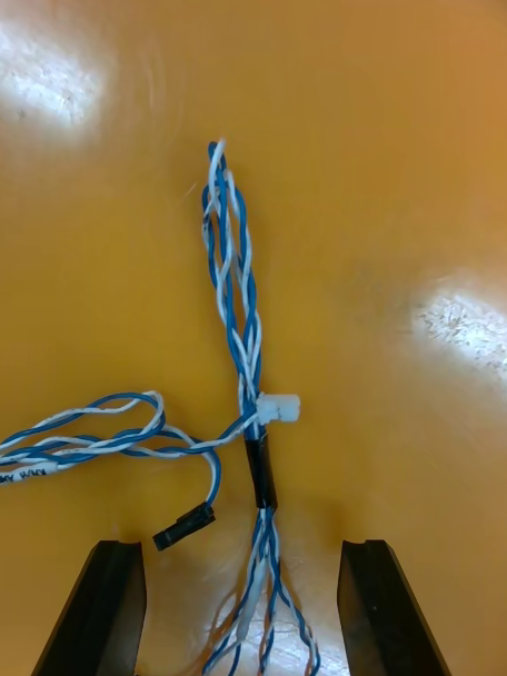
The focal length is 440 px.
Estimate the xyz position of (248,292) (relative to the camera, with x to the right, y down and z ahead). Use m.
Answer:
(-0.001, -0.010, 0.094)

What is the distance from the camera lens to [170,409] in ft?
0.33

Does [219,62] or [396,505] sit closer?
[219,62]

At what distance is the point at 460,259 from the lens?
98 millimetres

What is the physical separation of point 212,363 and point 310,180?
1.77 inches

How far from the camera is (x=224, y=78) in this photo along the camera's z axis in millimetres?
89

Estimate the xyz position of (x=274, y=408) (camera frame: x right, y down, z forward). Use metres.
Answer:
(0.004, 0.016, 0.097)

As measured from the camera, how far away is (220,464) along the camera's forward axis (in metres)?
0.10

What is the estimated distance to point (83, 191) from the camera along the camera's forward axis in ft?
0.30

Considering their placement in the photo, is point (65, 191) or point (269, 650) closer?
point (65, 191)

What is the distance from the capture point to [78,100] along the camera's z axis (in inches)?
3.46

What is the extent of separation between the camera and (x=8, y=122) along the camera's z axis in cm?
8.8

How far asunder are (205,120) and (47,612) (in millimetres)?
124

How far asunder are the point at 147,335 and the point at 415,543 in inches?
3.32

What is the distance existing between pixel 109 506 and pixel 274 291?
0.212 feet

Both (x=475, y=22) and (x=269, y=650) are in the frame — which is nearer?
(x=475, y=22)

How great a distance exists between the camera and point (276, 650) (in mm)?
115

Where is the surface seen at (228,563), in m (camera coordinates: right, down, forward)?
(-0.006, 0.056, 0.109)

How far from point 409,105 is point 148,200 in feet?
0.19

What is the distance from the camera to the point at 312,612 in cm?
11.3

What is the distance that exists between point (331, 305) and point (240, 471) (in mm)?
44
